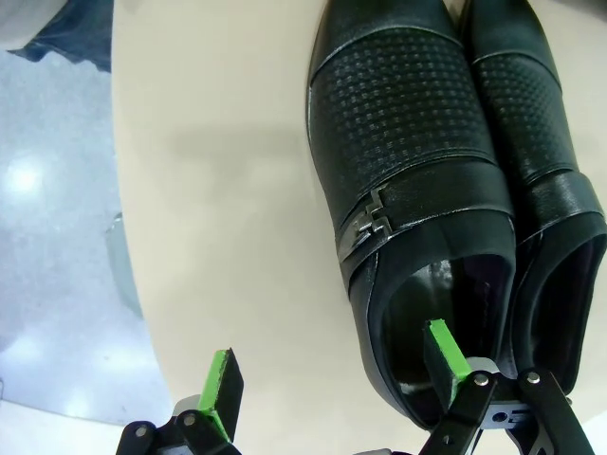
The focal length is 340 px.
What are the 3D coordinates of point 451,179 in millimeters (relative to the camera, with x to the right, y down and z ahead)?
(57, -21, 126)

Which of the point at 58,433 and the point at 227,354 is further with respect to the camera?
the point at 58,433

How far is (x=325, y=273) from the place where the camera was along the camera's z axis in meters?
0.226

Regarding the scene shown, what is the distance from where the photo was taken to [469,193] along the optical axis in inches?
4.85

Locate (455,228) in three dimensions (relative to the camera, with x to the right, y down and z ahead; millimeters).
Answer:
(55, -2, 119)

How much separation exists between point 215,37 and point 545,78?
0.202 metres

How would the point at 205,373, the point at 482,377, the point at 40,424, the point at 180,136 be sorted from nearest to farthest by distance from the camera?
the point at 482,377 < the point at 180,136 < the point at 205,373 < the point at 40,424

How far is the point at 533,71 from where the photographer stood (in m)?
0.153

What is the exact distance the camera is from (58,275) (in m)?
1.143

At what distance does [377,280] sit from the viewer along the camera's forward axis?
0.455 feet

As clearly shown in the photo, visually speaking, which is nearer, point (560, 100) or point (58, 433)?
point (560, 100)

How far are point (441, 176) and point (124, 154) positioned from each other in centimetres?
18.6

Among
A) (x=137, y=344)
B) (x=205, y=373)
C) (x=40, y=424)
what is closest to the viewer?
(x=205, y=373)

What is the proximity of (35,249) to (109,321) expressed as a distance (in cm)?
44.1

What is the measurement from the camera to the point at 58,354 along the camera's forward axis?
1.248 m

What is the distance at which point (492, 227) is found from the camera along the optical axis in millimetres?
120

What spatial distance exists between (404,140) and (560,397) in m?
0.115

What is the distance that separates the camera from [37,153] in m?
1.006

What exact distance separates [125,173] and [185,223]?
5.2cm

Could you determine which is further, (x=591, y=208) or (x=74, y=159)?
(x=74, y=159)

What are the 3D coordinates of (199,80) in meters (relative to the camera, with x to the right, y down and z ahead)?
(-0.064, -0.093, 0.189)

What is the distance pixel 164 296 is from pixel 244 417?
0.124 metres

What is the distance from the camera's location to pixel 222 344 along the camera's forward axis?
0.778ft
